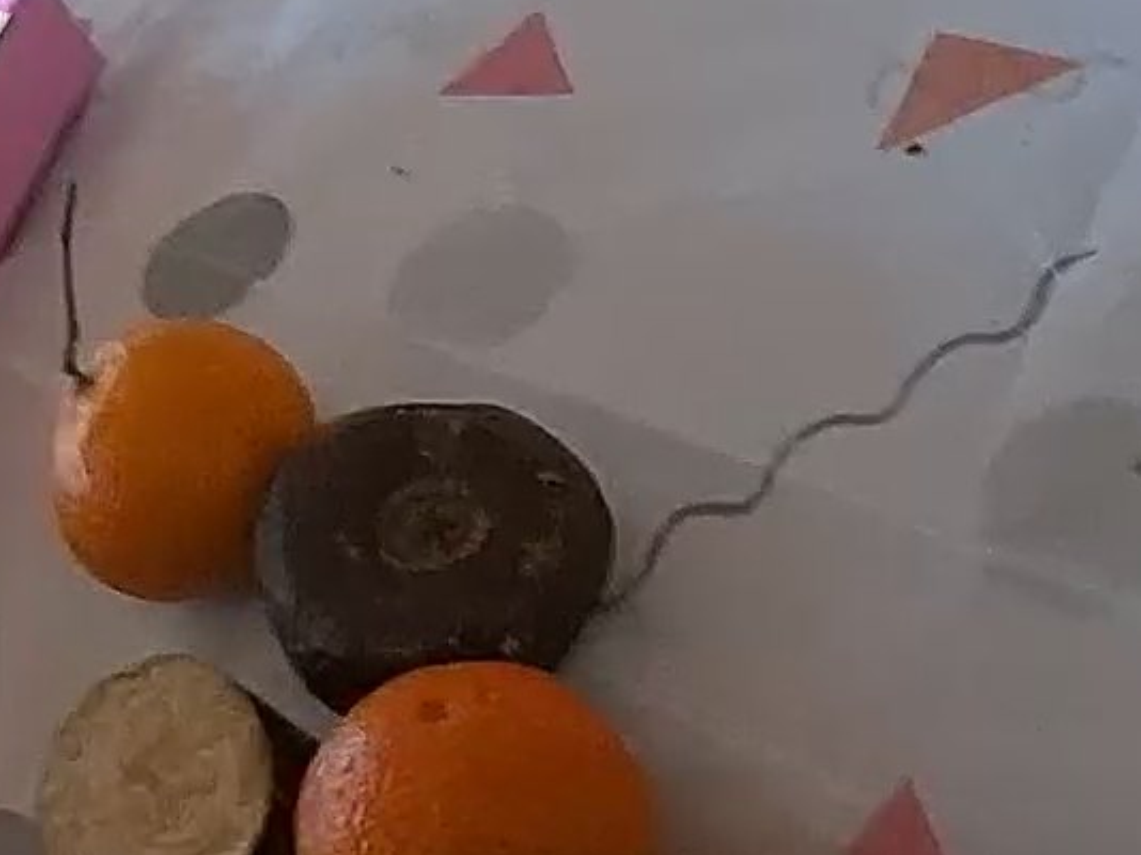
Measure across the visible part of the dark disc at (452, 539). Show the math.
Physical span: about 4.6 cm
Edges: (252, 578), (609, 510)
Span in the image = sqrt((609 - 252)^2 + (578 - 510)^2) = 363 px
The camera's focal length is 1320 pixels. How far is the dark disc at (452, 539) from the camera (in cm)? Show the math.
Distance from the camera = focal length * physical span / span in the image = 1320 * 4.6 / 363 = 16.7 cm
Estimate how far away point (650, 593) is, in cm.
16.8
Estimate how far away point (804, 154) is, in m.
0.201
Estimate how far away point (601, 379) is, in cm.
18.7
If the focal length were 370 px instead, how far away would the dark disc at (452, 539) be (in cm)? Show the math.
Distance from the camera = focal length * physical span / span in the image = 370 * 4.6 / 363 = 4.7 cm
